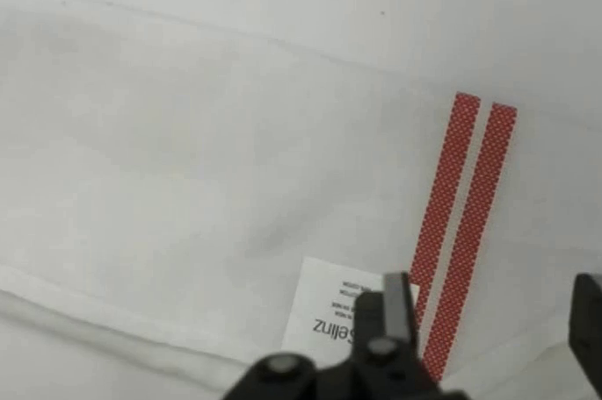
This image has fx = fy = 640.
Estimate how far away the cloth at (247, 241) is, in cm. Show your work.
True size ≈ 15.6 cm
Edge pixels: (210, 385), (299, 49)
Apparent size = sqrt((299 - 210)^2 + (385 - 49)^2) = 348 px
Distance = focal length * true size / apparent size = 640 * 15.6 / 348 = 28.7 cm
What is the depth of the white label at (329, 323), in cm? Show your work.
True size ≈ 4.3 cm
Edge pixels: (320, 358), (344, 266)
Apparent size = sqrt((344 - 320)^2 + (358 - 266)^2) = 95 px
Distance = focal length * true size / apparent size = 640 * 4.3 / 95 = 29.0 cm
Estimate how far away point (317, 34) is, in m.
0.272
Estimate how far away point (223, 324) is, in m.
0.295
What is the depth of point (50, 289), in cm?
30.7
